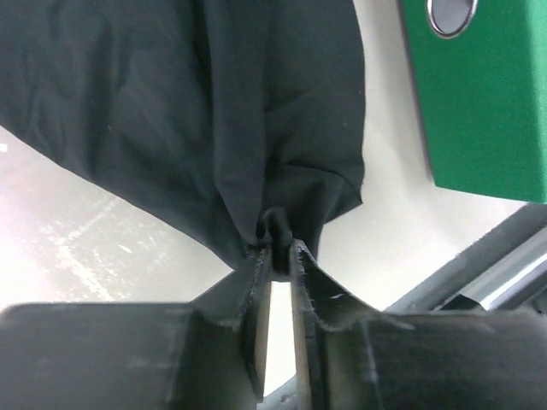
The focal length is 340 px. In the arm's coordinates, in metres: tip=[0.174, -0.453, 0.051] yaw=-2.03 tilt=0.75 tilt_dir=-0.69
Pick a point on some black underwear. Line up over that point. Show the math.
Black underwear: at (171, 111)
Where the gripper would land: (280, 248)
Offset right in the image ≈ -0.047 m
Offset up in the image ≈ 0.063 m
Image right, in the arm's axes = (cos(yaw), sin(yaw)) = (cos(-2.03), sin(-2.03)) = (-0.443, -0.896)
Image up, in the arm's axes = (-sin(yaw), cos(yaw)) = (0.896, -0.443)
Move = offset right * image right + offset up * image up = -0.047 * (-0.443, -0.896) + 0.063 * (0.896, -0.443) = (0.077, 0.014) m
Target = tip + move = (0.174, -0.453) + (0.077, 0.014) = (0.251, -0.439) m
Distance to move = sqrt(0.077^2 + 0.014^2) = 0.078 m
Lined up before the move (within 0.02 m)? 0.078 >= 0.02, so no
